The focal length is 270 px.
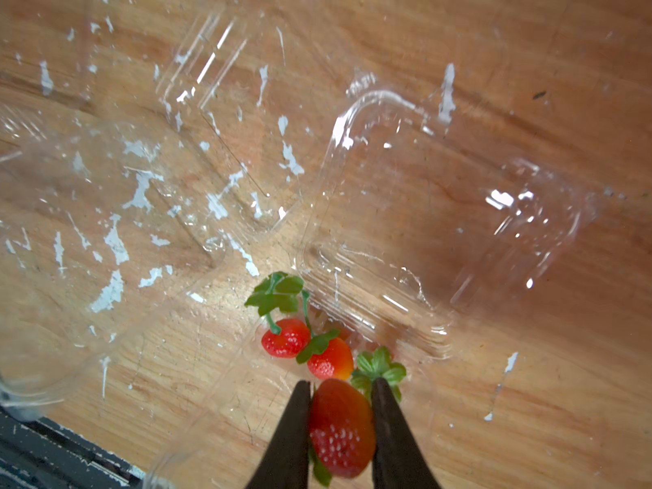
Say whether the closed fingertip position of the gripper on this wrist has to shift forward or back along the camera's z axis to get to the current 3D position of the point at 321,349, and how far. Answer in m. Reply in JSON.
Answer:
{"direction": "forward", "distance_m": 0.054}

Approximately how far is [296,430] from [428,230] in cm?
11.2

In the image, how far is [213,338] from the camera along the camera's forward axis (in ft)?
0.61

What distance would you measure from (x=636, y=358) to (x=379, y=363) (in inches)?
5.22

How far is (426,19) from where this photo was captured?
5.31 inches

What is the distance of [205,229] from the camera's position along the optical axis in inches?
7.01

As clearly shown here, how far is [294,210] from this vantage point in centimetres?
16.4

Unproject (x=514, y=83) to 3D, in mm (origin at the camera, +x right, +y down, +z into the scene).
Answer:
(94, -75, 129)

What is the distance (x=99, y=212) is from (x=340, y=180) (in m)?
0.17

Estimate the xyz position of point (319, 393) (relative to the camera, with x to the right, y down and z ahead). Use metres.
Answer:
(-0.002, 0.042, 0.084)

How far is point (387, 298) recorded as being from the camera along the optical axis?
0.16 meters

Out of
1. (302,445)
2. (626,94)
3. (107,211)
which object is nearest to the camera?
(302,445)

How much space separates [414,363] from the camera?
158mm

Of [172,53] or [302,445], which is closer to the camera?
[302,445]

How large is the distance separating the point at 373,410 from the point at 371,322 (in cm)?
8.0

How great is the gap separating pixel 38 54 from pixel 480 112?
27.7 centimetres

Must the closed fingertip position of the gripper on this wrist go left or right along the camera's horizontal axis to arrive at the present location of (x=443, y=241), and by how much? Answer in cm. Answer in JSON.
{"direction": "right", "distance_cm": 5.8}

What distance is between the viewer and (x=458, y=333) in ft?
0.49

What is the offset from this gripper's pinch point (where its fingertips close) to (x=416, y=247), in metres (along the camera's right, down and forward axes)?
(0.044, -0.048, 0.055)

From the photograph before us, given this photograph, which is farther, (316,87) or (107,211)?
(107,211)

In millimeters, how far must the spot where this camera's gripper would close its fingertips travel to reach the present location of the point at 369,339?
70

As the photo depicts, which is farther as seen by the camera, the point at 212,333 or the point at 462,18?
the point at 212,333

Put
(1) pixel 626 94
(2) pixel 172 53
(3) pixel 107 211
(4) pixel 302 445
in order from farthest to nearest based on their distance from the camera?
(3) pixel 107 211 → (2) pixel 172 53 → (1) pixel 626 94 → (4) pixel 302 445

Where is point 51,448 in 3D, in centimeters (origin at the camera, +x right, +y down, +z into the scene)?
(-21.3, 14.8, 23.2)

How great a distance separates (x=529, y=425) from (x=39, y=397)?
1.125 ft

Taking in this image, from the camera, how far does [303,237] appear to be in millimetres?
164

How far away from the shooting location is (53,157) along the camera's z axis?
0.20m
